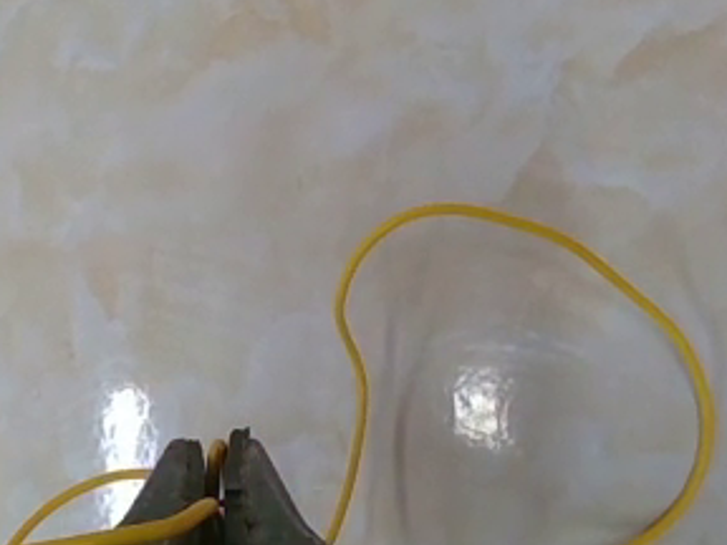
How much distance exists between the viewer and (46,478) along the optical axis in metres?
0.225

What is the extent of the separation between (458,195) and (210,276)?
0.188 feet

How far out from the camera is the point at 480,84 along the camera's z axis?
0.684 ft

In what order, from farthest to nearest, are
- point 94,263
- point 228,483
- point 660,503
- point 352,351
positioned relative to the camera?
point 94,263 → point 352,351 → point 660,503 → point 228,483

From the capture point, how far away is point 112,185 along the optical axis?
0.231m

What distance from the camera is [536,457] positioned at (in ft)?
0.637

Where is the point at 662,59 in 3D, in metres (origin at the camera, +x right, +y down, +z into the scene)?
(0.056, -0.040, 0.199)

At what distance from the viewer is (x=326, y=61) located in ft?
0.720

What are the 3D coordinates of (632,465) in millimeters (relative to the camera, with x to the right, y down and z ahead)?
(49, 36, 189)

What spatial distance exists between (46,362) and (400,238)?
0.296 feet

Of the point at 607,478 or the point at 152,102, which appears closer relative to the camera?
the point at 607,478

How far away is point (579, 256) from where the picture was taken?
19.8cm

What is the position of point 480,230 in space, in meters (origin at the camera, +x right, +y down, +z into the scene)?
(0.023, -0.008, 0.204)

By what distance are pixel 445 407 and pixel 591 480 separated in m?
0.031

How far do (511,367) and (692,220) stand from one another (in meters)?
0.043

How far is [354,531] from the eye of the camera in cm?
20.3

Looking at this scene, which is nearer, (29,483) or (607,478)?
(607,478)

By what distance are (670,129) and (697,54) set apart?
15 millimetres

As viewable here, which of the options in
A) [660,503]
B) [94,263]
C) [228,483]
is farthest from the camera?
[94,263]

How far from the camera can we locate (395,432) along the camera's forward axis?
20.3 cm

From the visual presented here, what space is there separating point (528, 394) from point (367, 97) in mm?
71

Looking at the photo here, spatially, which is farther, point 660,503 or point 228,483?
point 660,503

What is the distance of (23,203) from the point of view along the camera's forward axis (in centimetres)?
23.8
